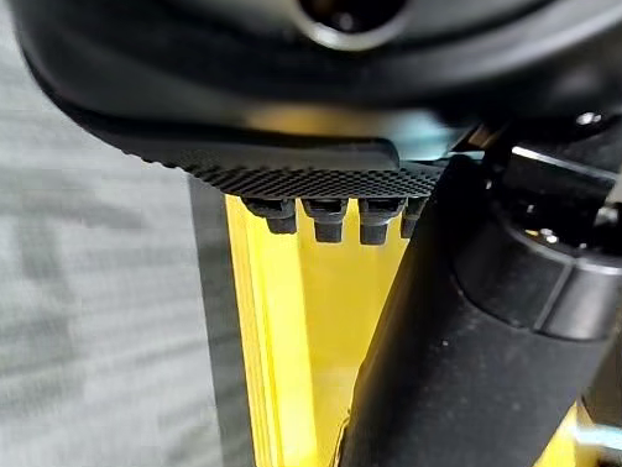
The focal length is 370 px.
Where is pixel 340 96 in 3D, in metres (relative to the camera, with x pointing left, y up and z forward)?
(-0.004, 0.019, 0.054)

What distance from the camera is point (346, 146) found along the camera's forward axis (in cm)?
6.3

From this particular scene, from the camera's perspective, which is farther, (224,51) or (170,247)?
(170,247)

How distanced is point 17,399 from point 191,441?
27.7cm

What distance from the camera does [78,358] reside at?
568 millimetres

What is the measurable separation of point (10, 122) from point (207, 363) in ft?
1.479

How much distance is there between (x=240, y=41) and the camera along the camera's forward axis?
49mm

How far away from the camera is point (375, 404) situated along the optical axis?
75 millimetres

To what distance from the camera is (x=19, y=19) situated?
54mm

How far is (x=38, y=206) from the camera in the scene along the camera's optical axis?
0.542 meters

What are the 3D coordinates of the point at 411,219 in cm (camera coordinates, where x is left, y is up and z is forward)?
(-3.9, 0.6, 14.3)

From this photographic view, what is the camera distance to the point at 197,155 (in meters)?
0.071

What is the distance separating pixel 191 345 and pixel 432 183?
26.59 inches

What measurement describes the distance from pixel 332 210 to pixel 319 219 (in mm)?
11

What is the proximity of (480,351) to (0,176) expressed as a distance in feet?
2.024

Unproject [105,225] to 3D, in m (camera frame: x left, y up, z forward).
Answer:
(0.294, 0.009, 0.591)

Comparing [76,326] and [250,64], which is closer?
[250,64]

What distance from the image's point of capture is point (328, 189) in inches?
3.68

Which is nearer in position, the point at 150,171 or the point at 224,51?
the point at 224,51

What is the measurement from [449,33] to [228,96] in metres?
0.030

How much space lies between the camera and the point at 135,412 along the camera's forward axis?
2.029 feet
